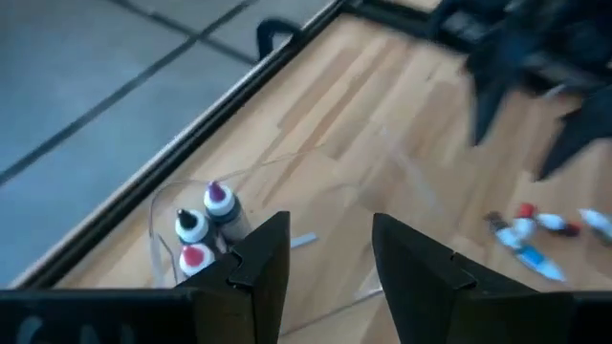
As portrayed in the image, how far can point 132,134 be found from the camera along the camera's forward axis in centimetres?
165.7

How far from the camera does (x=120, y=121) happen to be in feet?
5.591

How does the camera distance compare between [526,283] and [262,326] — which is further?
[526,283]

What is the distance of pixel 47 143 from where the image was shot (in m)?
1.623

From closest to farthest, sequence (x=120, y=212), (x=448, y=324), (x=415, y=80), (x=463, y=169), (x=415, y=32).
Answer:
(x=448, y=324)
(x=120, y=212)
(x=463, y=169)
(x=415, y=80)
(x=415, y=32)

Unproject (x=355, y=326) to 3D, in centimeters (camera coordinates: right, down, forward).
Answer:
(5.0, 16.2, 32.8)

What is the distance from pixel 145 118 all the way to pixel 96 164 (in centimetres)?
35.7

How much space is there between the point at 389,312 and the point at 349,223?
11.2 centimetres

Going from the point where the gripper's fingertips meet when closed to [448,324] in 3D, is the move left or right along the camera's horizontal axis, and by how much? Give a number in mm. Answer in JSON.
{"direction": "right", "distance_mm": 18}

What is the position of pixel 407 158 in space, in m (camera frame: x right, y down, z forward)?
(0.143, -0.024, 0.446)

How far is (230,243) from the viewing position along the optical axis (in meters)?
0.362

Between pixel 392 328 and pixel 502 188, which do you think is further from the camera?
pixel 502 188

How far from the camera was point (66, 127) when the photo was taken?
1.685 metres

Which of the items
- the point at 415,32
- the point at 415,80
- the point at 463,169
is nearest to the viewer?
the point at 463,169

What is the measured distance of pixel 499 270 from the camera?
35.7 centimetres

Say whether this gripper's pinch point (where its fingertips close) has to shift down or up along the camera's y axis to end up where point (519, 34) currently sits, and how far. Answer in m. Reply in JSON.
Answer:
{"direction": "up", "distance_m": 0.110}

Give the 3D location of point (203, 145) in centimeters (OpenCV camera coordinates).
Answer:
(-15.8, -4.3, 46.5)

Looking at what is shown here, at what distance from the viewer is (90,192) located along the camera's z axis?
4.795ft

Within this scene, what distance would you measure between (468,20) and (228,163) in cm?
33.5

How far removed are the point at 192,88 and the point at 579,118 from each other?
191.5 centimetres

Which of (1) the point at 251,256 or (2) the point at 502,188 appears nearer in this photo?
(1) the point at 251,256

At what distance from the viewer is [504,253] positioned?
368 mm

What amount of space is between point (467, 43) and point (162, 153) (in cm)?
39.7

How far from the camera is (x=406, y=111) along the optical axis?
19.48 inches

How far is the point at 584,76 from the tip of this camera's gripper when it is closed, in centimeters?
22.8

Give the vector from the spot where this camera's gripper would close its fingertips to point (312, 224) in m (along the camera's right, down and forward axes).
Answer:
(-0.005, 0.044, 0.284)

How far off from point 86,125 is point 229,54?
92.9 cm
